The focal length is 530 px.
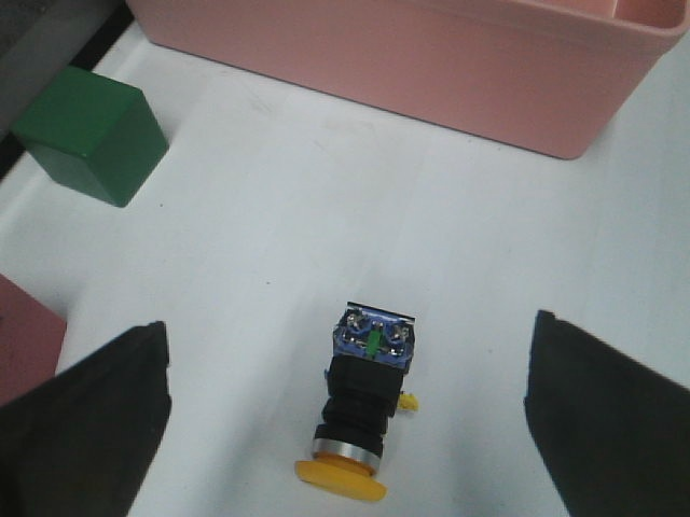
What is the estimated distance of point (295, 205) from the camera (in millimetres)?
299

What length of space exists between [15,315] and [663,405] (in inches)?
9.41

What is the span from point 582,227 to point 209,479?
223 mm

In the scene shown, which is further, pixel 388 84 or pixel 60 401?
pixel 388 84

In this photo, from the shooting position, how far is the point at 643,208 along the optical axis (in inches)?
11.42

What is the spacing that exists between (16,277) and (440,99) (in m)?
0.247

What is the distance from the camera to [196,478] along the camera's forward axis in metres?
0.233

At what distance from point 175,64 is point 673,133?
311mm

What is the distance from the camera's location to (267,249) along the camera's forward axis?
28.7cm

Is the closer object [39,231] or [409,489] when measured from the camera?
[409,489]

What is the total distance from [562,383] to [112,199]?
0.863 feet

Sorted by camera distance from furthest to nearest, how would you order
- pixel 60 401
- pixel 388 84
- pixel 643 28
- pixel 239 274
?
pixel 388 84, pixel 239 274, pixel 643 28, pixel 60 401

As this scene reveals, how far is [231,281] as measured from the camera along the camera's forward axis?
0.913ft

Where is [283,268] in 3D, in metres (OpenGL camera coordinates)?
(-0.033, -0.018, -0.281)

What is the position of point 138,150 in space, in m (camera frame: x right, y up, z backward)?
(-0.114, 0.047, -0.293)

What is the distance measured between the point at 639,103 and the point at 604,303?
0.445ft

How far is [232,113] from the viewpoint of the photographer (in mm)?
330

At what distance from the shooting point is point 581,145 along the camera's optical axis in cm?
29.0

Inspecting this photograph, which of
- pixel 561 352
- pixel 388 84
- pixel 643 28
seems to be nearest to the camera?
pixel 561 352

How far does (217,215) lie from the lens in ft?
0.976

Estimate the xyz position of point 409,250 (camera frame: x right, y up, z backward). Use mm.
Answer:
(34, -8, -284)

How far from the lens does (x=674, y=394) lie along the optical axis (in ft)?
0.234

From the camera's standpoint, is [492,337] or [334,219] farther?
[334,219]
